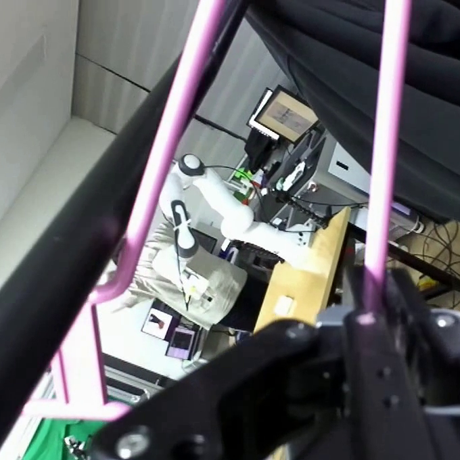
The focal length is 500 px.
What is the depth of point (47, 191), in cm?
469.9
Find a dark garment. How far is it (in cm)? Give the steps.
Position in the image: (239, 320)
Endpoints: (235, 329), (258, 278)
Size in the image = sqrt((258 - 235)^2 + (329 - 278)^2) = 56 px
True size: about 31.4 cm
Distance from the camera = focal length * true size / size in the image = 500 * 31.4 / 56 = 280.4 cm
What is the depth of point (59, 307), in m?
0.135
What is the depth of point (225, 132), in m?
4.887
